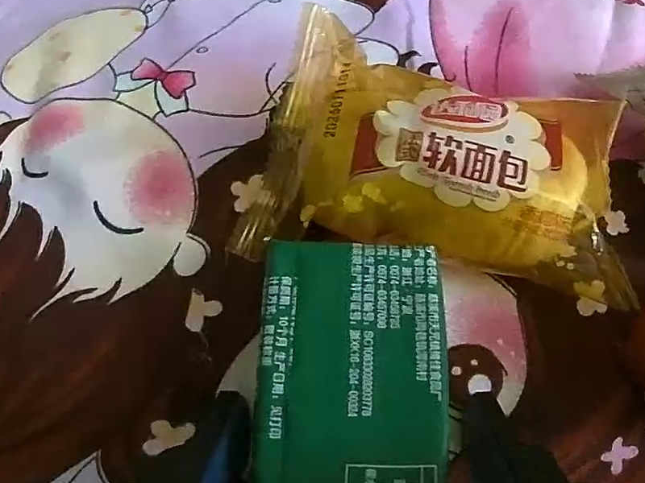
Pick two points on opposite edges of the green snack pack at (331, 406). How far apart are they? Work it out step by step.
True span ≈ 3.9 cm
Opposite edges: (255, 403), (449, 411)
Span in pixels = √((449 − 255)² + (411 − 403)²) = 194 px
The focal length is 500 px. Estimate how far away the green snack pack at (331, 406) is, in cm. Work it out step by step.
Depth = focal length × true span ÷ span in pixels = 500 × 3.9 ÷ 194 = 10.1 cm
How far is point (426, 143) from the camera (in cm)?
10.4
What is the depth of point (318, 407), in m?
0.10
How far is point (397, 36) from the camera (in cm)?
17.5
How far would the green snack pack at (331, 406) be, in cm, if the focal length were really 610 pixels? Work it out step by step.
Depth = focal length × true span ÷ span in pixels = 610 × 3.9 ÷ 194 = 12.3 cm
